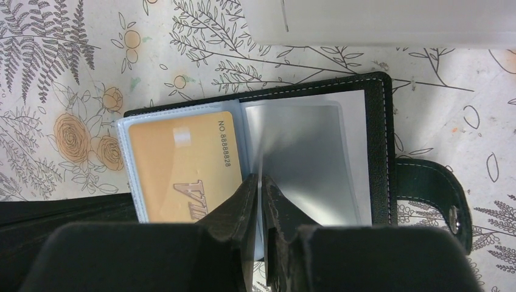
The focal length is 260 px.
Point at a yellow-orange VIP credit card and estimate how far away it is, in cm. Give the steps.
Pixel: (185, 152)
Endpoints: (139, 176), (239, 161)
Size in pixels = sqrt((239 - 139)**2 + (176 - 161)**2) = 101 px
Actual size ~ 5.5 cm
Distance from the camera = focal length * actual size / size in pixels = 260 * 5.5 / 101 = 14.2 cm
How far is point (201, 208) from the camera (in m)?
0.144
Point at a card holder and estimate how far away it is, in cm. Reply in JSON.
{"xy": [414, 179], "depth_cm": 12.4}
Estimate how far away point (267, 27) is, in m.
0.099
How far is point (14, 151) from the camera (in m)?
0.232
